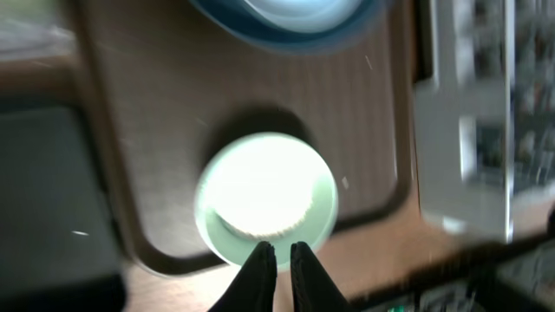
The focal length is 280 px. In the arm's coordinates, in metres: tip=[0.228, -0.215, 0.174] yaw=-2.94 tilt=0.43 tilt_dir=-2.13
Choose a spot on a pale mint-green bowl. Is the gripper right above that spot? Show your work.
Pale mint-green bowl: at (264, 198)
Spot straight below the gripper: (222, 166)
Offset right in the image ≈ 0.041 m
Offset up in the image ≈ -0.035 m
Image right, in the arm's axes = (cos(yaw), sin(yaw)) = (cos(-2.94), sin(-2.94)) = (-0.980, -0.200)
Image up, in the arm's axes = (-sin(yaw), cos(yaw)) = (0.200, -0.980)
Move = offset right × image right + offset up × image up = 0.041 × (-0.980, -0.200) + (-0.035) × (0.200, -0.980) = (-0.047, 0.026) m
Target = tip + move = (0.228, -0.215) + (-0.047, 0.026) = (0.181, -0.189) m
Length of the move = √((-0.047)² + 0.026²) = 0.054 m
Lined up (within 0.02 m)? 0.054 ≥ 0.02, so no
